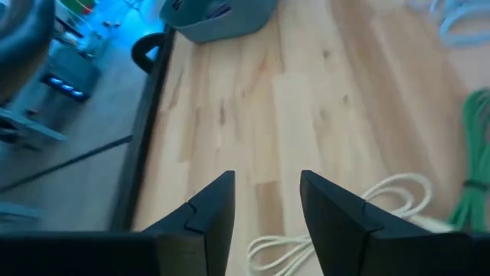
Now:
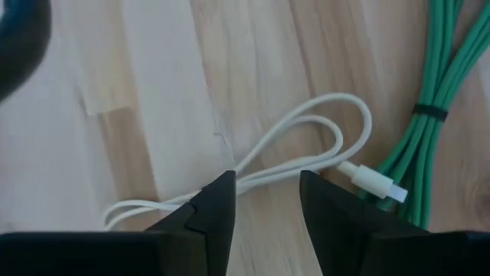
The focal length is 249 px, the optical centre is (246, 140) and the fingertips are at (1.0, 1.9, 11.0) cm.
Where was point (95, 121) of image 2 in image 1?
[253, 189]
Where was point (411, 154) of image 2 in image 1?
[465, 212]
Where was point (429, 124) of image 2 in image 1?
[474, 193]
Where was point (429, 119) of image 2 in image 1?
[473, 189]
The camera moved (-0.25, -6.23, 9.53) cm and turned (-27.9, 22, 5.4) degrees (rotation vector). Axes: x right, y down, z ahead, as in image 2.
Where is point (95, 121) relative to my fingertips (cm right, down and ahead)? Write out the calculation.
Same point in image 1: (253, 189)
Lens distortion: small
Corrected for the turn = (253, 189) rotated by (27.9, -22, -5.4) degrees = (149, 67)
Shift in x = 149 - 95 = 54 px
Pixels from centre = 149 - 246 = -97 px
Depth = (focal length * move right - pixels from centre * move ahead) / shift = (249 * (-0.25) - (-97) * 9.53) / 54 = (-62.25 - (-924.41)) / 54 = 862.16 / 54 = 16.0 cm
Right of the camera = (x - centre x) * depth / focal length = (95 - 246) * 16.0 / 249 = -9.7 cm
Down from the camera = (y - centre y) * depth / focal length = (121 - 140) * 16.0 / 249 = -1.2 cm
From the fingertips = (right, down, depth) - fingertips = (-9.7, -1.2, 16.0) - (1.0, 1.9, 11.0) = (-10.7, -3.1, 5.0) cm
Between the fingers? no
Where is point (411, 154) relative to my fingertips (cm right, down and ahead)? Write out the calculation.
Same point in image 1: (465, 212)
Lens distortion: small
Corrected for the turn = (465, 212) rotated by (27.9, -22, -5.4) degrees = (332, 72)
Shift in y = 72 - 154 = -82 px
Pixels from centre = 72 - 140 = -68 px
Depth = (focal length * move down - pixels from centre * move ahead) / shift = (249 * (-6.23) - (-68) * 9.53) / (-82) = (-1551.27 - (-648.04)) / (-82) = -903.23 / (-82) = 11.0 cm
Right of the camera = (x - centre x) * depth / focal length = (411 - 246) * 11.0 / 249 = 7.3 cm
Down from the camera = (y - centre y) * depth / focal length = (154 - 140) * 11.0 / 249 = 0.6 cm
From the fingertips = (right, down, depth) - fingertips = (7.3, 0.6, 11.0) - (1.0, 1.9, 11.0) = (6.3, -1.3, 0.0) cm
Between the fingers? no
